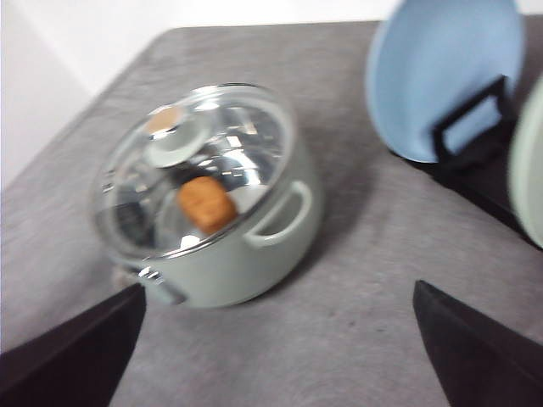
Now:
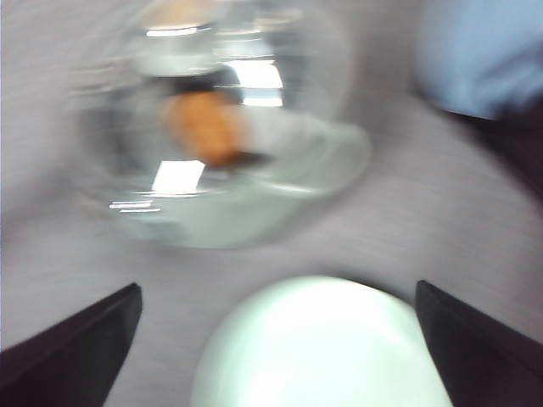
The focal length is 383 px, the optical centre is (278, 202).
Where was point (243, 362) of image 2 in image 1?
out of view
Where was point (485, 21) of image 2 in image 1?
[446, 86]
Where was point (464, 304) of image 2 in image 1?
on the gripper
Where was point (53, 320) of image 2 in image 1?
hidden
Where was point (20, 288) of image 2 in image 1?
hidden
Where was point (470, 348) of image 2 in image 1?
on the gripper
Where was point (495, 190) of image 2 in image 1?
[488, 228]
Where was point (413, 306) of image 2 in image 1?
on the gripper
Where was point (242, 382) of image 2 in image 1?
out of view
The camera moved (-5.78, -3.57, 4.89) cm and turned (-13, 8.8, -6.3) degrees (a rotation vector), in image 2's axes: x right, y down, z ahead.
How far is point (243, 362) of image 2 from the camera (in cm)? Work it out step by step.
Same point in image 1: out of view, so can't triangulate
Depth by eye: about 34.0 cm
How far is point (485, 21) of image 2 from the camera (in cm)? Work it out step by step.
Same point in image 1: (446, 86)
Lens distortion: small
Corrected for the turn = (446, 86) rotated by (13, -8.8, 6.3) degrees = (408, 10)
Disparity in x = 408 - 485 = -77 px
Pixels from centre = 408 - 278 = 130 px
Depth = (focal length * move right - pixels from centre * move ahead) / disparity = (383 * (-5.78) - 130 * 4.89) / (-77) = (-2213.74 - 635.7) / (-77) = -2849.44 / (-77) = 37.0 cm
